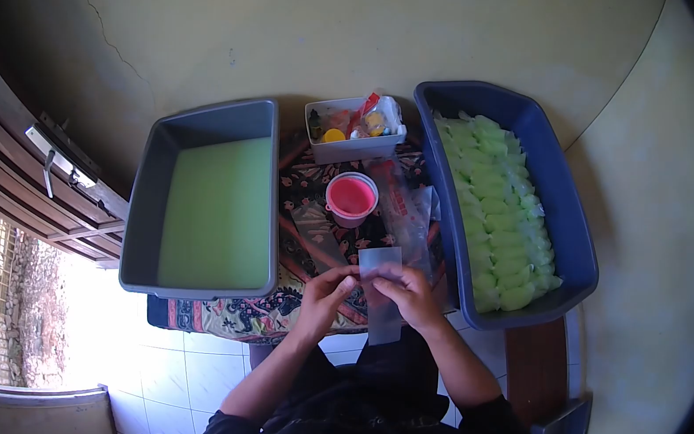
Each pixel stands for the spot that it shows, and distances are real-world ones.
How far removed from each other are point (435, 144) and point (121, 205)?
792mm

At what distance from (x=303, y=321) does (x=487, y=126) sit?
1.898 ft

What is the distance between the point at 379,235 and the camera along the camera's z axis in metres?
0.528

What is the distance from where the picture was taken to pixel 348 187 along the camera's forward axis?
1.573ft

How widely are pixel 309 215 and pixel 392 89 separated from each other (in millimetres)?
326

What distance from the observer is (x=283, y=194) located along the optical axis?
54.1cm

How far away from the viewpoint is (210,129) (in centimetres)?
52.6

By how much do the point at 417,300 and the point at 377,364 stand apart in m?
0.317

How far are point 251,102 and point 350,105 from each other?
21.1 centimetres

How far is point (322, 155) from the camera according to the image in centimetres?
53.4

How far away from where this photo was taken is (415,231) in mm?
512

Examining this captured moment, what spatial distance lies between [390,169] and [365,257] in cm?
26.6

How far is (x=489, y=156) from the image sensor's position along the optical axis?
536 mm

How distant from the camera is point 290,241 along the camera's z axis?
0.501 metres

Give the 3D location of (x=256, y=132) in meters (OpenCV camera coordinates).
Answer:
(-0.199, -0.187, 0.555)

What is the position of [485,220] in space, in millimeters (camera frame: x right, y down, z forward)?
(265, 8, 469)

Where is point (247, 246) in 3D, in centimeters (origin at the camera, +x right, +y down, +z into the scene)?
(-18.5, 5.6, 48.2)

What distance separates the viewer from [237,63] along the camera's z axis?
0.412m
